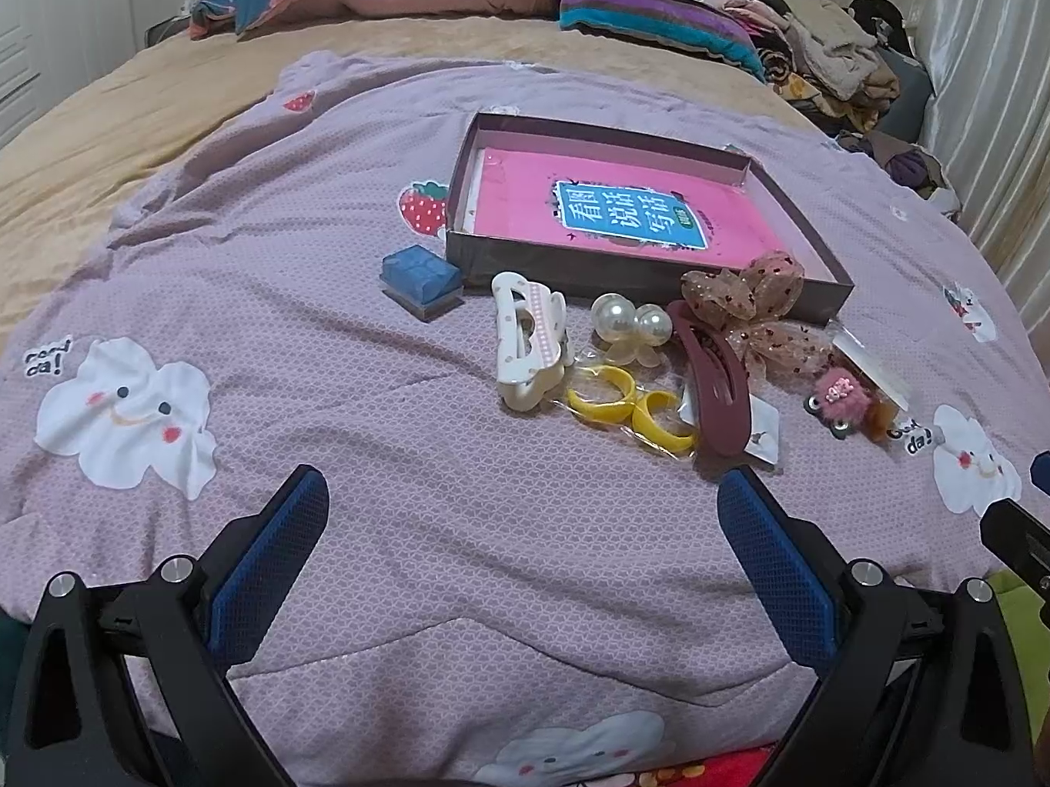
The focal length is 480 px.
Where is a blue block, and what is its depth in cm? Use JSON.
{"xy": [420, 279], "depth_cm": 26.6}
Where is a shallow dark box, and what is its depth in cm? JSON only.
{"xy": [643, 285], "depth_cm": 29.3}
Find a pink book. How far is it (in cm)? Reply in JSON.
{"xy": [597, 212], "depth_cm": 37.3}
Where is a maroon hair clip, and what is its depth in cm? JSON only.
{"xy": [713, 381], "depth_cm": 22.2}
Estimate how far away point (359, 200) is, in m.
0.347
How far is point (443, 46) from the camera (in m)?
0.789
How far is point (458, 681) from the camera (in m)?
0.150
